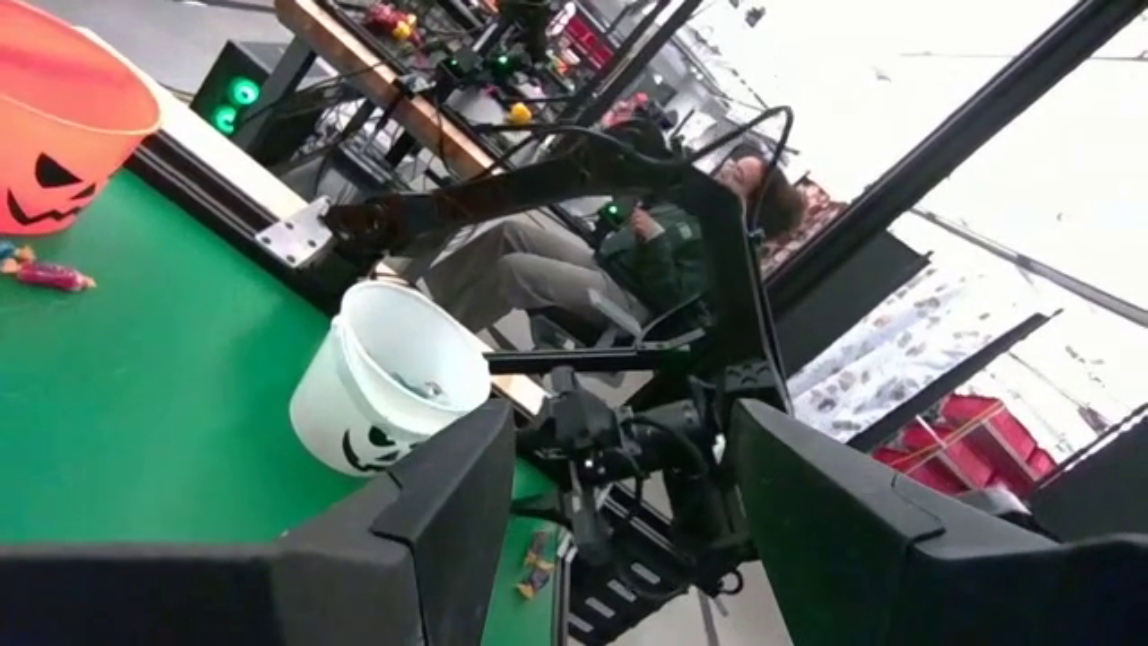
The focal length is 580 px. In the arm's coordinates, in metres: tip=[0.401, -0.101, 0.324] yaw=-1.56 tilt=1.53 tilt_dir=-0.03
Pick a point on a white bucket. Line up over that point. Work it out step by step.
White bucket: at (365, 420)
Where the gripper would land: below the image
Error right in the image ≈ -0.007 m
Error up in the image ≈ 0.288 m
Image right, in the arm's axes = (cos(yaw), sin(yaw)) = (cos(-1.56), sin(-1.56)) = (0.011, -1.000)
Image up, in the arm's axes = (-sin(yaw), cos(yaw)) = (1.000, 0.011)
Move = error right × image right + error up × image up = -0.007 × (0.011, -1.000) + 0.288 × (1.000, 0.011) = (0.288, 0.010) m
Target = tip + move = (0.401, -0.101) + (0.288, 0.010) = (0.689, -0.091) m
Distance to move = √(0.288² + 0.010²) = 0.288 m
Already lined up (within 0.02 m)? 0.288 ≥ 0.02, so no
